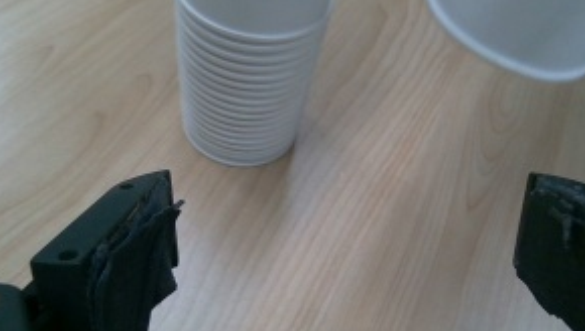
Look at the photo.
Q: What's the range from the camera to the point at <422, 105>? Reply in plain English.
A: Seen from the camera, the point at <422, 105> lies at a depth of 317 mm.
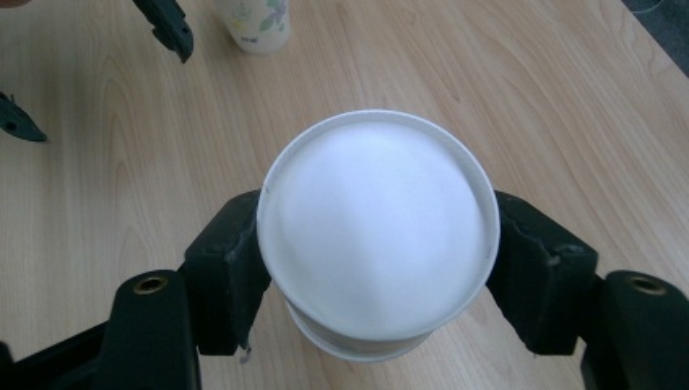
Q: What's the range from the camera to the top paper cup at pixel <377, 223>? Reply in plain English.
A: Seen from the camera, the top paper cup at pixel <377, 223> lies at a depth of 83 mm.
